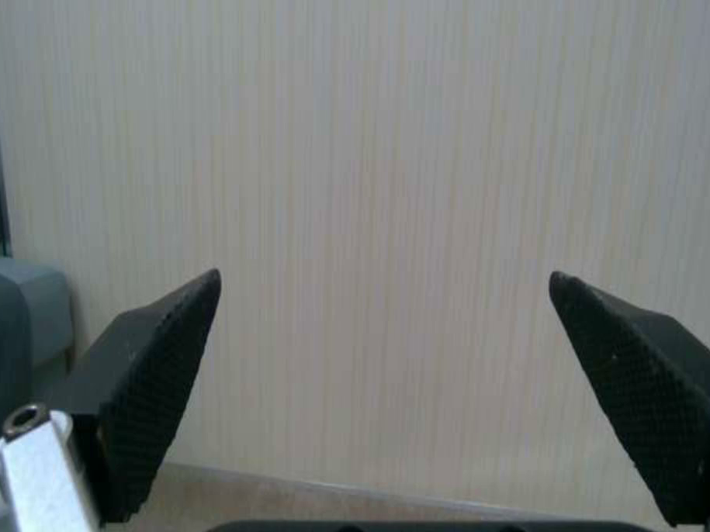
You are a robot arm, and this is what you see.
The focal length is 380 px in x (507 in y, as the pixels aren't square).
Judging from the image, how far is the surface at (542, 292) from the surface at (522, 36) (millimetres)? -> 270 mm
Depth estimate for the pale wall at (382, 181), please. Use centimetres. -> 54.6 cm
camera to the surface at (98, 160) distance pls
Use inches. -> 22.9 in
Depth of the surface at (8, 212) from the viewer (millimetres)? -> 617 mm
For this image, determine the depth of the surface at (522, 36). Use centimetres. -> 48.8 cm
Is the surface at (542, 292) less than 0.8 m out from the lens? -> yes
